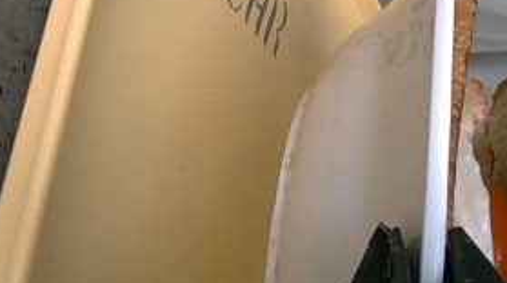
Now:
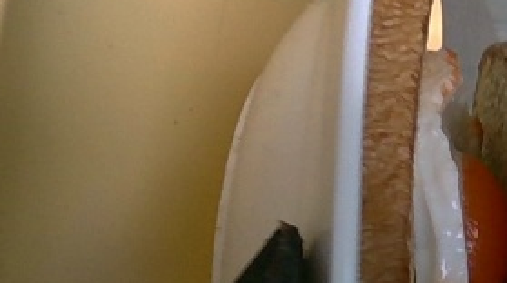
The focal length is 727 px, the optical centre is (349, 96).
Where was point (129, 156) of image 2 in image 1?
[146, 188]
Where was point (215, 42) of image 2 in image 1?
[215, 105]
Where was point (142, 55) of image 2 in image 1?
[160, 109]
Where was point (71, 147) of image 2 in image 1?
[106, 174]
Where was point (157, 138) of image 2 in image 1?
[167, 177]
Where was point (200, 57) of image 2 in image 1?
[203, 116]
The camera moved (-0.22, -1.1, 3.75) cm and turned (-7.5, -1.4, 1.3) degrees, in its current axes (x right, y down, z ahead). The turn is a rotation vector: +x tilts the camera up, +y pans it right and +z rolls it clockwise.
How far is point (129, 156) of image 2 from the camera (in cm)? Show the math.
Same point in image 1: (146, 188)
Lens distortion: small
Corrected for the turn = (146, 188) rotated by (7.5, 1.4, -1.3) degrees = (168, 96)
Shift in y = 96 - 156 = -60 px
Pixels from centre = 96 - 96 = 0 px
Depth = (focal length * move down - pixels from centre * move ahead) / shift = (727 * (-1.1) - 0 * 3.75) / (-60) = (-799.7 - 0) / (-60) = -799.7 / (-60) = 13.3 cm
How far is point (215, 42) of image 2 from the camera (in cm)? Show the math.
Same point in image 1: (215, 105)
Lens distortion: small
Corrected for the turn = (215, 105) rotated by (7.5, 1.4, -1.3) degrees = (232, 12)
Shift in y = 12 - 42 = -30 px
Pixels from centre = 12 - 96 = -84 px
Depth = (focal length * move down - pixels from centre * move ahead) / shift = (727 * (-1.1) - (-84) * 3.75) / (-30) = (-799.7 - (-315)) / (-30) = -484.7 / (-30) = 16.2 cm
